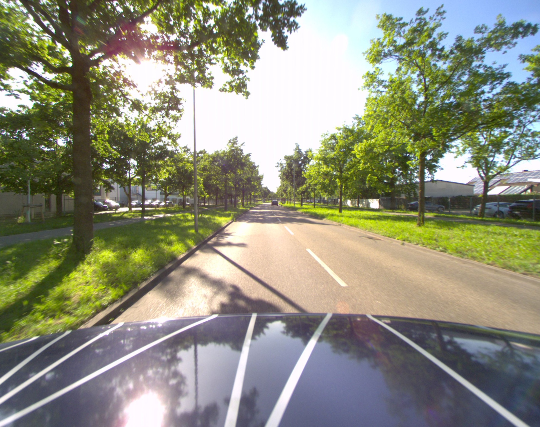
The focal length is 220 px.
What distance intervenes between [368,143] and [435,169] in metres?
18.2

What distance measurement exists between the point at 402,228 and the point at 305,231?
487 centimetres

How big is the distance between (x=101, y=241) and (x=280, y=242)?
665cm

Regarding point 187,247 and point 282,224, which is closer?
point 187,247

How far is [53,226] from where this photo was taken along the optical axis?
11251 millimetres

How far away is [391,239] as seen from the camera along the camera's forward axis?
902 cm

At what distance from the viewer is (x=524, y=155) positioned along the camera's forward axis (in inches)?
616

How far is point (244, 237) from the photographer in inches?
389

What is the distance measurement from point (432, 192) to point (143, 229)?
48193 millimetres

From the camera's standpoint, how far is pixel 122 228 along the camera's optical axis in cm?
1143

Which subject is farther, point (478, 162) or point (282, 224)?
point (282, 224)

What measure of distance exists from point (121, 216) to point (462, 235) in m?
23.0

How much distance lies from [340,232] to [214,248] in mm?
6947

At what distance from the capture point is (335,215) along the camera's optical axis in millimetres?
19829

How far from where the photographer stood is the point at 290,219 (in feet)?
62.2

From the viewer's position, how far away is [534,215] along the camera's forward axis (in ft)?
57.0

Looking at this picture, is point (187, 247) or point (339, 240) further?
point (339, 240)

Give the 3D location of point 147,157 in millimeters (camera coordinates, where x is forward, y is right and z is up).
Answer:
(19320, -11282, 5086)

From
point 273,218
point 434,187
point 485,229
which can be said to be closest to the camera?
point 485,229

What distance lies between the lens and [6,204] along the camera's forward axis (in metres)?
21.2

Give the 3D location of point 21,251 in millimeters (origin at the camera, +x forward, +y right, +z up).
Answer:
(6052, -7276, -1096)

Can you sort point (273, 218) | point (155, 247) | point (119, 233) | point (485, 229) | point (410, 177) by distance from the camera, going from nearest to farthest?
point (155, 247) < point (119, 233) < point (485, 229) < point (273, 218) < point (410, 177)

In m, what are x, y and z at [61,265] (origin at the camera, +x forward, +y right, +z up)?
(4.87, -4.82, -1.21)
